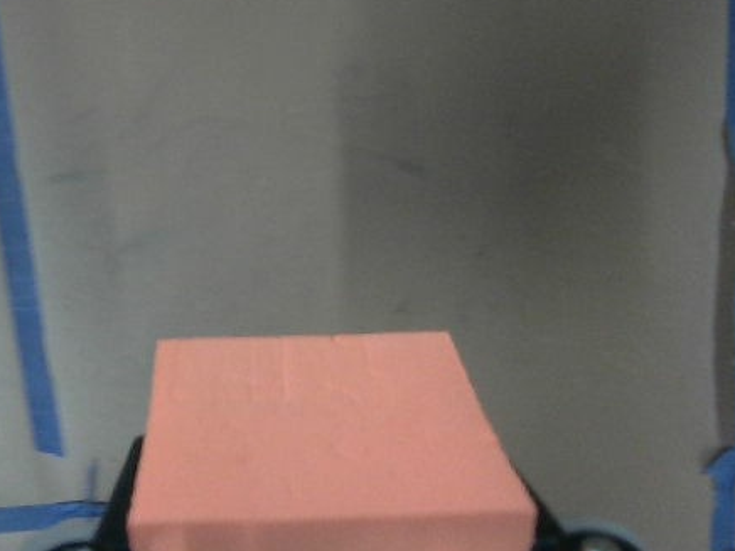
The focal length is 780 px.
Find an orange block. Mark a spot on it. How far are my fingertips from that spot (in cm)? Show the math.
Where the fingertips would meet: pixel (311, 474), depth ~ 16.0 cm
Orange block: pixel (314, 464), depth ~ 12.4 cm
Forward = object depth - fingertip depth = 12.4 - 16.0 = -3.6 cm
Right of the fingertips ~ -0.2 cm
Down from the fingertips ~ -1.5 cm
Total distance = sqrt(forward**2 + right**2 + down**2) = sqrt((-3.6)**2 + (-0.2)**2 + (-1.5)**2) = 3.9 cm
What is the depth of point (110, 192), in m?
0.252
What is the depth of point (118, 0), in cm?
24.0
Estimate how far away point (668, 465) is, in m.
0.278
